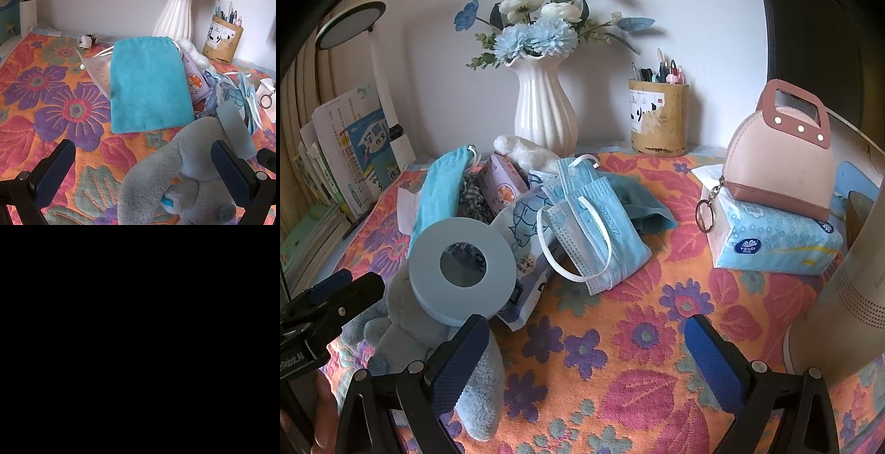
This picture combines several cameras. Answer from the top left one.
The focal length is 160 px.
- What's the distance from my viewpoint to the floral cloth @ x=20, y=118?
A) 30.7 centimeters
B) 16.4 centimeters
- B
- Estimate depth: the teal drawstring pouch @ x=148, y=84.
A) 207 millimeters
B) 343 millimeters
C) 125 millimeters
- A
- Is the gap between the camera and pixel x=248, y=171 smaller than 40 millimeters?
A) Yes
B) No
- B
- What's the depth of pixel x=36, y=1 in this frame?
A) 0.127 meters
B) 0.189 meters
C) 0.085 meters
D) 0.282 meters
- D
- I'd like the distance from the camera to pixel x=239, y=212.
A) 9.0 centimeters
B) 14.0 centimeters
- B
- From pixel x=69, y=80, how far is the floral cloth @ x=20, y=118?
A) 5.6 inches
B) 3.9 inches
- B
